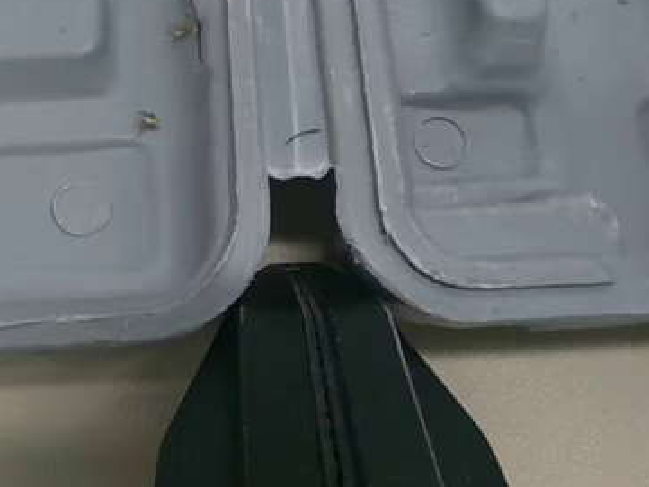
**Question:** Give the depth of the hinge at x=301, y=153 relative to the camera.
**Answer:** 3.3in

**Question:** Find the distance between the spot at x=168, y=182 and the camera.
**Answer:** 3.6in

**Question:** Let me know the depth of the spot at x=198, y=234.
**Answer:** 3.4in

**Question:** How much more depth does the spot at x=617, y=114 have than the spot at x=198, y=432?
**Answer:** 1.7in

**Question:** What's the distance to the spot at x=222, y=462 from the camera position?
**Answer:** 2.4in

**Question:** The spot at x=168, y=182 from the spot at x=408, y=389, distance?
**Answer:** 1.7in

